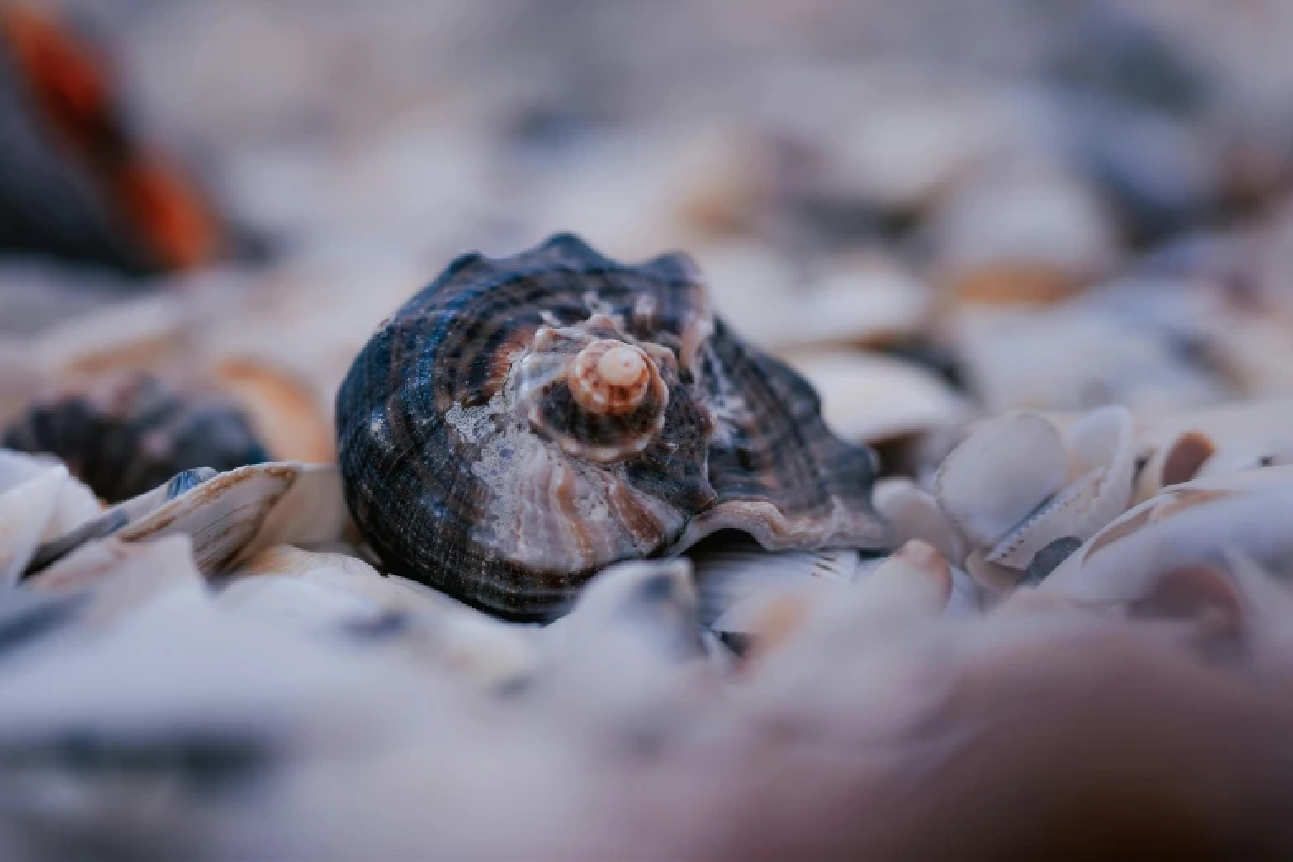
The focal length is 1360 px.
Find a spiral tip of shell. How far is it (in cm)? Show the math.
Position in the image: (610, 377)
Endpoints: (570, 388), (653, 365)
Apparent span = √((653 − 570)² + (388 − 365)²) = 86 px
True span ≈ 1.0 cm
Distance from the camera = focal length × true span / apparent span = 1360 × 1.0 / 86 = 15.8 cm
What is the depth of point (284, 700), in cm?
12.0
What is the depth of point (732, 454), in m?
0.18
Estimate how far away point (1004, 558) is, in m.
0.17
